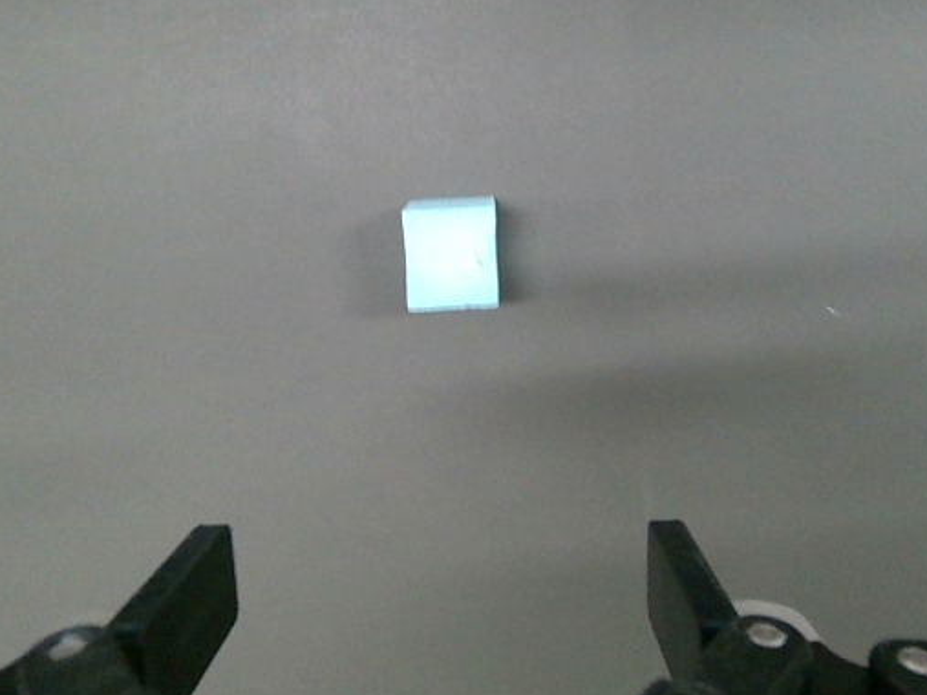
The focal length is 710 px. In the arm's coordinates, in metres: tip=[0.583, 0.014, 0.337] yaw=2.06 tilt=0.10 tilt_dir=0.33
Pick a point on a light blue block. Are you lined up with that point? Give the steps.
Light blue block: at (452, 255)
Where the gripper would land: (481, 297)
Error right in the picture: about -0.016 m
Error up in the picture: about 0.037 m
Picture right, in the arm's axes = (cos(yaw), sin(yaw)) = (cos(2.06), sin(2.06)) = (-0.470, 0.883)
Picture up, in the arm's axes = (-sin(yaw), cos(yaw)) = (-0.883, -0.470)
Move = error right * picture right + error up * picture up = -0.016 * (-0.470, 0.883) + 0.037 * (-0.883, -0.470) = (-0.025, -0.032) m
New position = tip + move = (0.583, 0.014) + (-0.025, -0.032) = (0.558, -0.018) m
Distance to move = sqrt((-0.025)^2 + (-0.032)^2) = 0.041 m
Lined up (within 0.02 m)? 0.041 >= 0.02, so no
